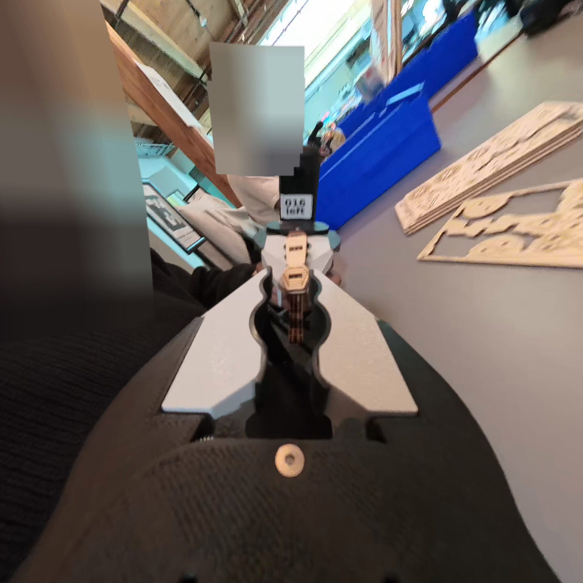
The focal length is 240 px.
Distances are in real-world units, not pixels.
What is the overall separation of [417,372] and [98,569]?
0.08m

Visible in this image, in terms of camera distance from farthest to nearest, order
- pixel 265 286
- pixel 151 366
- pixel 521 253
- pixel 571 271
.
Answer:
1. pixel 521 253
2. pixel 571 271
3. pixel 265 286
4. pixel 151 366

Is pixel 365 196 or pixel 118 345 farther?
pixel 365 196

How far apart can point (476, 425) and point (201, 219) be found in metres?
1.23

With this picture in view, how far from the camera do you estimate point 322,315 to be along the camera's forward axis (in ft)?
0.33

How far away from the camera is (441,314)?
20.1cm

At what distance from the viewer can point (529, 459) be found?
0.373 feet

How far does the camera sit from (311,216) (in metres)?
0.30

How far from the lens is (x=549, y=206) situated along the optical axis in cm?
19.9

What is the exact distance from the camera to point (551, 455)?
11.0 centimetres

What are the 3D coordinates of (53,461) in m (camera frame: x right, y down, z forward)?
(-0.138, 0.099, 0.141)

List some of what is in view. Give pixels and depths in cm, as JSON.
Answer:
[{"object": "cut-out sheet", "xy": [504, 233], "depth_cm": 21.2}, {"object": "blue bin", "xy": [378, 164], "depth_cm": 44.6}]

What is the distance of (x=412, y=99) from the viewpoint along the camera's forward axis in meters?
0.43

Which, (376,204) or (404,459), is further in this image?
(376,204)

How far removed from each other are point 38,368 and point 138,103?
82.42 inches

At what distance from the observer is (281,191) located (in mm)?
282

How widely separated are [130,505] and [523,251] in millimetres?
259

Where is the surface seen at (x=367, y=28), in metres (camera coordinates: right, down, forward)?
(1.401, -4.827, 4.488)
